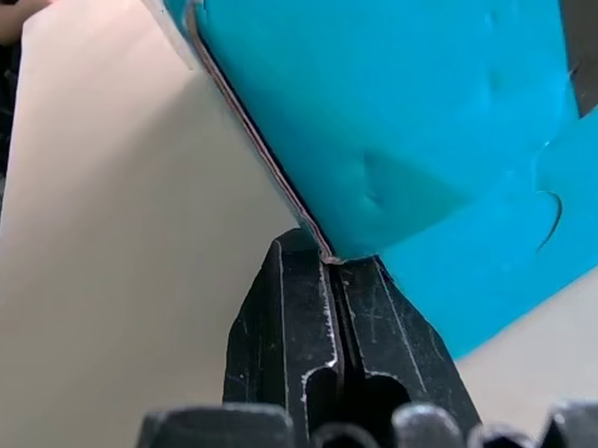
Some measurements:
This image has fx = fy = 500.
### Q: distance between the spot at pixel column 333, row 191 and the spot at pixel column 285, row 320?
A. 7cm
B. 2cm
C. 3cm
B.

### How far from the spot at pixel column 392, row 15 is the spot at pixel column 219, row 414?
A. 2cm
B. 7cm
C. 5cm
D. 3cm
C.

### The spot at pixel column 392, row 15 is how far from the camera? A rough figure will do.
6cm.

